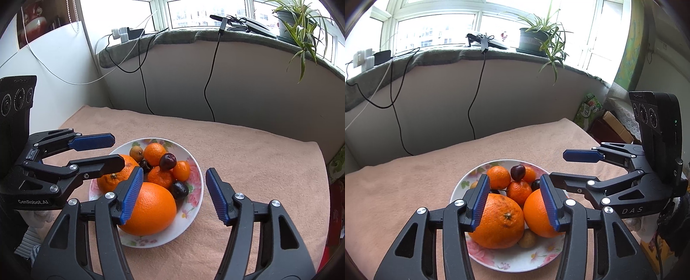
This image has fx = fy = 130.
farthest of the plate near (194, 206) and the surface at (232, 210)	The plate near (194, 206).
the plum near (167, 160) range from camera	163 millimetres.
the surface at (158, 41) z-depth	305 millimetres.
the surface at (63, 163) observed depth	262 millimetres.
the surface at (249, 42) to the peach-coloured cloth near (248, 155) straight line	269 millimetres.
